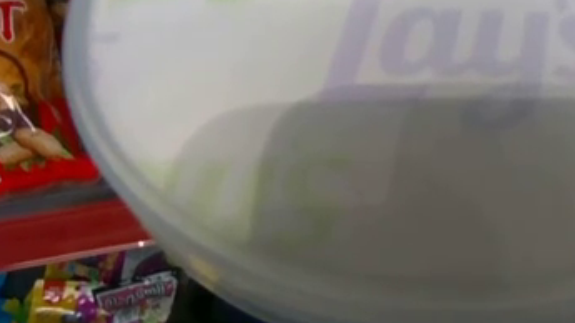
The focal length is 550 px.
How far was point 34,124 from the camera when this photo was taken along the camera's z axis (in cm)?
38.1

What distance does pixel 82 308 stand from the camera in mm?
770

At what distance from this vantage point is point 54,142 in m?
0.381

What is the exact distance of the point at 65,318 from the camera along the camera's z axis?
2.513ft

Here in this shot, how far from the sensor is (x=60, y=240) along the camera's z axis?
38.2cm

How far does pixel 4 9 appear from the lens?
0.399m

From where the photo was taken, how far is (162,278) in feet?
2.530

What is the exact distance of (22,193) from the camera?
0.387 meters

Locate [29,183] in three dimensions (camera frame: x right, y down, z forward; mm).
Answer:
(-172, 16, 387)

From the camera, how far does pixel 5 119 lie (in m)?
0.377
